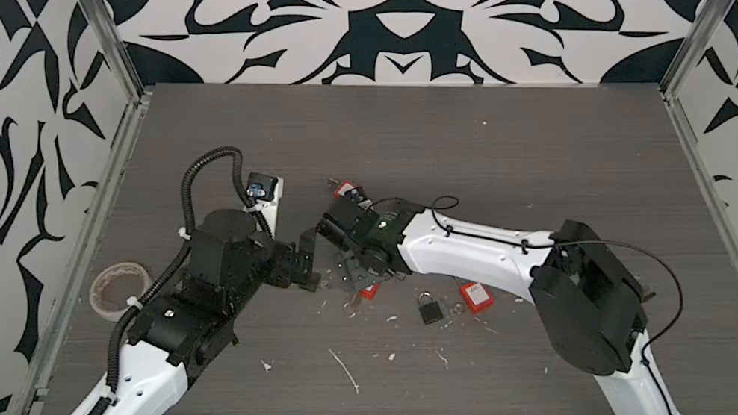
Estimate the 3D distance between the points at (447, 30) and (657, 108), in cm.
49.8
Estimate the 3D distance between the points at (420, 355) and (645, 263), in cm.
44.6
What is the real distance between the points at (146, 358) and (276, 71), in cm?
81.8
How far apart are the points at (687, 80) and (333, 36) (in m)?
0.78
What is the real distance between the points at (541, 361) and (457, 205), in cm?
29.1
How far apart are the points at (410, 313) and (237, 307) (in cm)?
37.4
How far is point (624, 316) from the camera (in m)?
0.57
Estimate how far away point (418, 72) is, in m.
1.26
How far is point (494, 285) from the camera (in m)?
0.60
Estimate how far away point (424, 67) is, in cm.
125.4
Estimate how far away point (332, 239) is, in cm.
76.5
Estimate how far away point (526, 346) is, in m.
0.88
